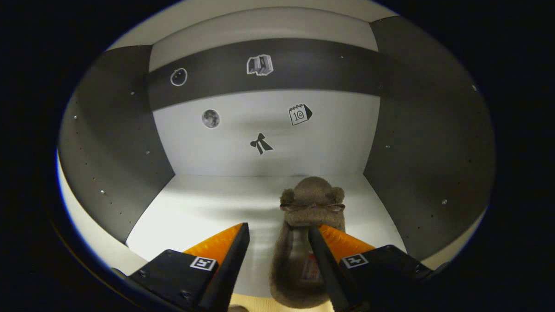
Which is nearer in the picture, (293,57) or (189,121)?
(293,57)

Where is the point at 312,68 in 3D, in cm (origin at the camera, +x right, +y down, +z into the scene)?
(6.1, -17.0, 20.7)

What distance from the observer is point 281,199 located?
0.161 m

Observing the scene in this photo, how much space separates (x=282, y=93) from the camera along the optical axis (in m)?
0.234

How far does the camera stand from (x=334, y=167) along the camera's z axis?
1.020 ft

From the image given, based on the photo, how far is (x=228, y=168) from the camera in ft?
1.052

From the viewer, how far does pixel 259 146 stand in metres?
0.290

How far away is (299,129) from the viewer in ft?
0.882

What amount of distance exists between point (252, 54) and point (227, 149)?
0.217 meters

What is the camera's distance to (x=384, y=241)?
15.1 cm

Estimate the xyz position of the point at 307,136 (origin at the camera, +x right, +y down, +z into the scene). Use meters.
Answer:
(0.057, -0.042, 0.275)

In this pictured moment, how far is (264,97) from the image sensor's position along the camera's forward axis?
23.9 centimetres

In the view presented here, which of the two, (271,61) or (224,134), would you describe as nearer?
(271,61)

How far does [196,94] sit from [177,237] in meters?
0.299

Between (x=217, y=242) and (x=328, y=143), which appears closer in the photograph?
(x=217, y=242)

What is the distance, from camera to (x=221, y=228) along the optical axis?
204 millimetres

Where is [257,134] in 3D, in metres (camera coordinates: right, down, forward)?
(-0.037, -0.047, 0.276)

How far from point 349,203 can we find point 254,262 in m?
0.201

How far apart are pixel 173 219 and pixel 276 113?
0.300 metres

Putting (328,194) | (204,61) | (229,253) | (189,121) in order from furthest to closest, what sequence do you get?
(189,121) → (204,61) → (328,194) → (229,253)

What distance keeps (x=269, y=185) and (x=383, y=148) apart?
250 millimetres

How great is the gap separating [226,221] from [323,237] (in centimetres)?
17.8

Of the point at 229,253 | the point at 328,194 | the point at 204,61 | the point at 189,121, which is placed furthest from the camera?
the point at 189,121
